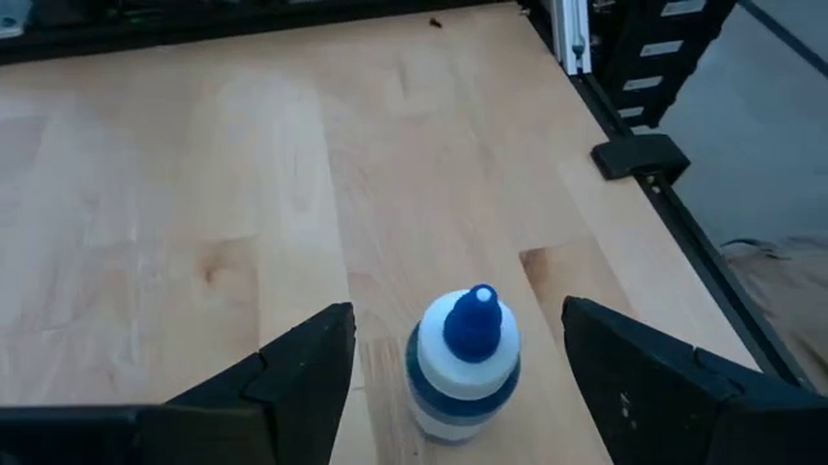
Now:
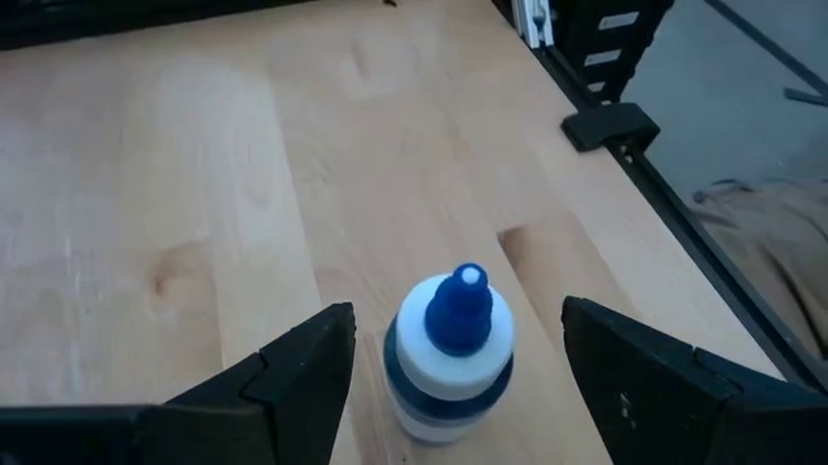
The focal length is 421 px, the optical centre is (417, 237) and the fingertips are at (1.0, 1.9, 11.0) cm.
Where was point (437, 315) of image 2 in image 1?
[453, 325]
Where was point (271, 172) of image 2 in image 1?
[314, 180]
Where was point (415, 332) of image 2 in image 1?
[435, 339]
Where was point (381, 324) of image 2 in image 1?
[404, 329]
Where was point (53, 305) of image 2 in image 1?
[120, 283]
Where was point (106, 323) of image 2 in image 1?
[161, 303]
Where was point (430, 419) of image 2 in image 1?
[444, 416]
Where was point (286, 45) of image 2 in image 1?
[336, 61]
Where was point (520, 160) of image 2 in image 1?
[548, 185]
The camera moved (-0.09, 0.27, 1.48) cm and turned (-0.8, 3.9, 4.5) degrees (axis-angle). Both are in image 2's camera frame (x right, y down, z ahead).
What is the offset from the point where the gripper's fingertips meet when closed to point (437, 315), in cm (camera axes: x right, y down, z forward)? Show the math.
Match in image 1: (453, 325)
Lens distortion: small
Without the rotation = (453, 325) rotated by (0.8, -3.9, -4.5) degrees = (431, 317)
Disparity in x = 431 - 437 = -6 px, too small to triangulate
Estimated depth ~ 8.5 cm
Right of the camera = (x - centre x) * depth / focal length = (437 - 417) * 8.5 / 421 = 0.4 cm
Down from the camera = (y - centre y) * depth / focal length = (315 - 237) * 8.5 / 421 = 1.6 cm
Offset = (right, down, depth) - fingertips = (0.4, 1.6, 8.5) - (1.0, 1.9, 11.0) = (-0.6, -0.3, -2.5) cm
Would the fingertips close on that exact spot? maybe
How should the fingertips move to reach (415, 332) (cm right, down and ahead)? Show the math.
Match in image 1: (435, 339)
Lens distortion: small
Without the rotation = (435, 339) rotated by (0.8, -3.9, -4.5) degrees = (414, 332)
Disparity in x = 414 - 415 = -1 px, too small to triangulate
Estimated depth ~ 9.2 cm
Right of the camera = (x - centre x) * depth / focal length = (415 - 417) * 9.2 / 421 = 0.0 cm
Down from the camera = (y - centre y) * depth / focal length = (332 - 237) * 9.2 / 421 = 2.1 cm
Offset = (right, down, depth) - fingertips = (0.0, 2.1, 9.2) - (1.0, 1.9, 11.0) = (-1.0, 0.2, -1.8) cm
Would the fingertips close on that exact spot? yes
